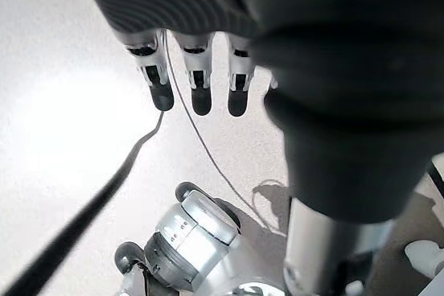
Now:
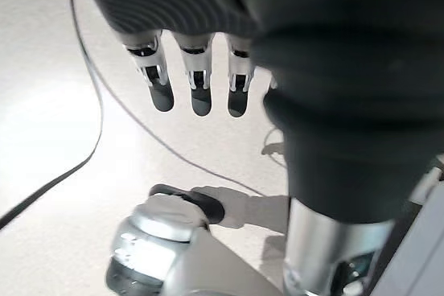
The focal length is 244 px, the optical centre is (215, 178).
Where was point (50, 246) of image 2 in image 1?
[70, 211]
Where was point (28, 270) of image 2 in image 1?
[42, 228]
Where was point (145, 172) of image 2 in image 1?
[179, 169]
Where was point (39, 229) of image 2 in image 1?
[66, 192]
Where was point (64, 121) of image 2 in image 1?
[124, 102]
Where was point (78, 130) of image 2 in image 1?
[133, 114]
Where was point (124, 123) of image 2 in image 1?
[174, 120]
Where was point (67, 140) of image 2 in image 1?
[120, 119]
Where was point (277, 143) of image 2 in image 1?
hidden
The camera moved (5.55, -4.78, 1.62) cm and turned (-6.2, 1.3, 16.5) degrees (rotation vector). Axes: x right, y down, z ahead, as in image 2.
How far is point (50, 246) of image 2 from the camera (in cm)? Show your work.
Match in image 1: (70, 211)
Lens distortion: small
Corrected for the turn = (70, 211) rotated by (6.2, -1.3, -16.5) degrees = (77, 225)
Disparity in x = 77 - 50 = 27 px
Pixels from centre = 77 - 215 = -138 px
Depth = (focal length * move right - pixels from centre * move ahead) / disparity = (244 * 5.55 - (-138) * 1.62) / 27 = (1354.2 - (-223.56)) / 27 = 1577.76 / 27 = 58.4 cm
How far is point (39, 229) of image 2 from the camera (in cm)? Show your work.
Match in image 1: (66, 192)
Lens distortion: small
Corrected for the turn = (66, 192) rotated by (6.2, -1.3, -16.5) degrees = (66, 209)
Disparity in x = 66 - 39 = 27 px
Pixels from centre = 66 - 215 = -149 px
Depth = (focal length * move right - pixels from centre * move ahead) / disparity = (244 * 5.55 - (-149) * 1.62) / 27 = (1354.2 - (-241.38)) / 27 = 1595.58 / 27 = 59.1 cm
